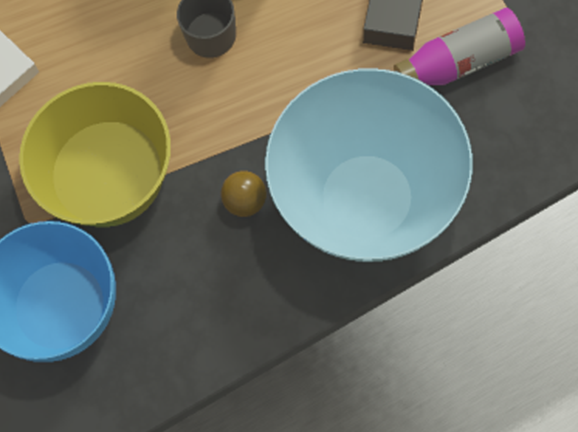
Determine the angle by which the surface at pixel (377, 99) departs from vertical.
25 degrees
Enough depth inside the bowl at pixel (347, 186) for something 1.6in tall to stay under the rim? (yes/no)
yes
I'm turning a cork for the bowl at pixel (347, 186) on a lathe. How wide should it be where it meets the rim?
6.8in
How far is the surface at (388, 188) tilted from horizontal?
0 degrees
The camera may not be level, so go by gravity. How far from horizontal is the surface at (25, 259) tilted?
62 degrees
